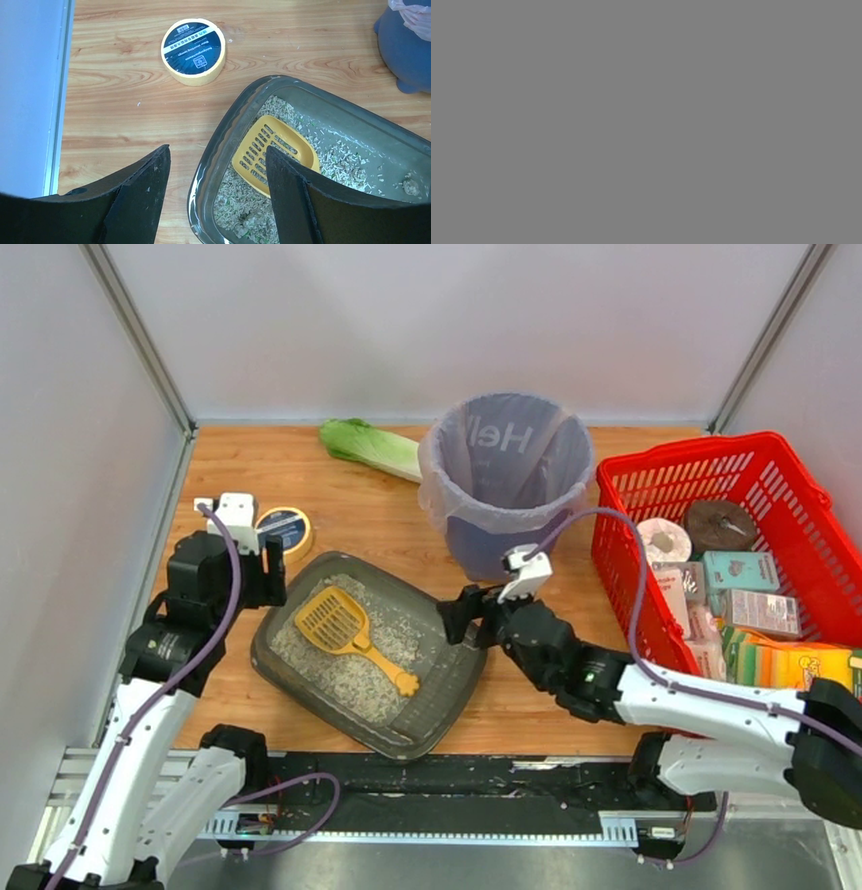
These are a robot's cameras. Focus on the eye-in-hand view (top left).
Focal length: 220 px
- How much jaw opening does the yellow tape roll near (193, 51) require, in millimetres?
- roughly 105 mm
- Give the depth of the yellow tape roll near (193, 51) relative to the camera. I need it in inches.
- 13.9 in or so.
